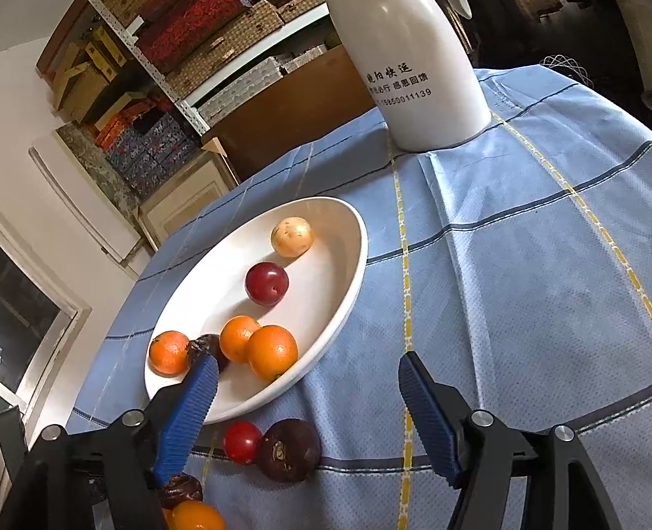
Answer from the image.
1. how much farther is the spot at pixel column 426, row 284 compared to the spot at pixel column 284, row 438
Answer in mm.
54 mm
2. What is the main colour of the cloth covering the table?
Blue
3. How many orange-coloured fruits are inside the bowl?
Three fruits
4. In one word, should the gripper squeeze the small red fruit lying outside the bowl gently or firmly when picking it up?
Gently
